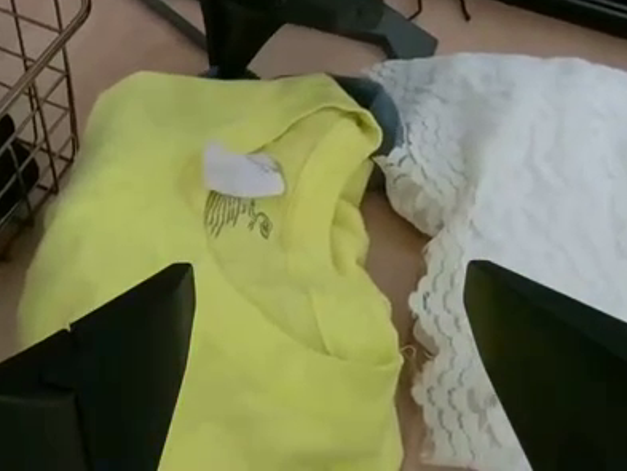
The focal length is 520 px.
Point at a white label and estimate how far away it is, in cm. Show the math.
Location: (241, 171)
Edges: (204, 165), (283, 183)
Apparent size = sqrt((283 - 204)**2 + (183 - 165)**2) = 81 px
Physical size ~ 4.6 cm
Depth = focal length * physical size / apparent size = 520 * 4.6 / 81 = 29.5 cm
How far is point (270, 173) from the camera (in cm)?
29.8
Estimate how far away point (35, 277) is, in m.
0.261
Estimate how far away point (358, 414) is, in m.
0.217
